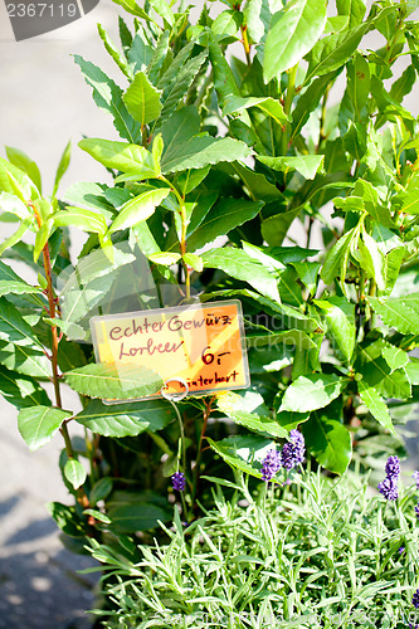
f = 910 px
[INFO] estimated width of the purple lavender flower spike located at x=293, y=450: 0.6 inches
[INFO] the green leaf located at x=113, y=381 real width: 1.0 inches
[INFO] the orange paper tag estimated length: 4.4 inches
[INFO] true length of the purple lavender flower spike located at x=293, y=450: 1.1 inches
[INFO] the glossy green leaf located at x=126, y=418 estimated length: 2.9 inches
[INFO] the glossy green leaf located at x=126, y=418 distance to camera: 26.6 inches
